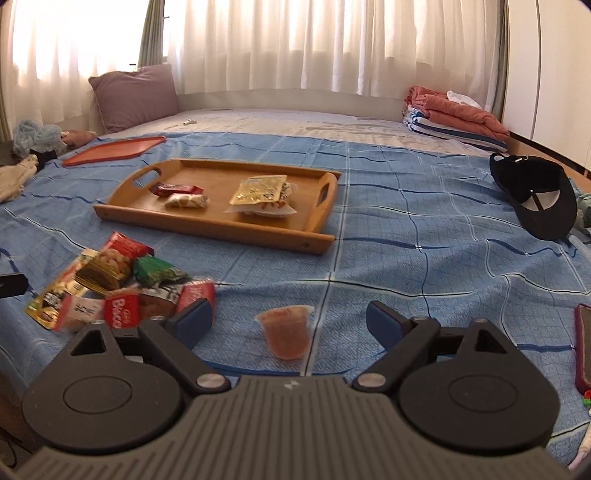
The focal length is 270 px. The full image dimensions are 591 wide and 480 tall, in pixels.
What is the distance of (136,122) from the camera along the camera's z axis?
133.9 centimetres

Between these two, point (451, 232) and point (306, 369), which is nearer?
point (306, 369)

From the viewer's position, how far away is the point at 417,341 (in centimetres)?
7.2

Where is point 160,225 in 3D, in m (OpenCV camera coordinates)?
(-0.180, -0.014, 0.348)

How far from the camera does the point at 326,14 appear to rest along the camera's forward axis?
1239 millimetres

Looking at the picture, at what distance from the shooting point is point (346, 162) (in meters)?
0.653

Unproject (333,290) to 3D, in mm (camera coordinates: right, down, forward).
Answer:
(39, 51, 253)

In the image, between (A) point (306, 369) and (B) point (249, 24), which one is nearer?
(A) point (306, 369)

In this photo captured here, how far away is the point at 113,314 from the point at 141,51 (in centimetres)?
191.7

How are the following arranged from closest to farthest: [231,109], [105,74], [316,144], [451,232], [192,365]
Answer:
[192,365]
[451,232]
[316,144]
[105,74]
[231,109]

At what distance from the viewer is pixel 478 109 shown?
1067 millimetres

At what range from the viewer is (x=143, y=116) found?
1.380 m

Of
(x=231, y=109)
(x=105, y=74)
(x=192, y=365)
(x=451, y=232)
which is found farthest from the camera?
(x=231, y=109)

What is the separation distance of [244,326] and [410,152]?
2.419 feet

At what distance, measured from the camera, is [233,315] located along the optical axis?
233 millimetres

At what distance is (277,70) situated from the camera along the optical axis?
1496mm

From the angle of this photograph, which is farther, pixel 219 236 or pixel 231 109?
pixel 231 109

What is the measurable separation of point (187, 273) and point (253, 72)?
5.422ft

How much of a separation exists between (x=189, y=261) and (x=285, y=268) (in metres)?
0.109

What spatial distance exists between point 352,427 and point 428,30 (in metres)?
1.900

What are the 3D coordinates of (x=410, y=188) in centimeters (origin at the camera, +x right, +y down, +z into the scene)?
(23.6, -9.4, 50.9)

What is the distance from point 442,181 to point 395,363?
1.936 feet

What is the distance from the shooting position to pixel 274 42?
1.404m
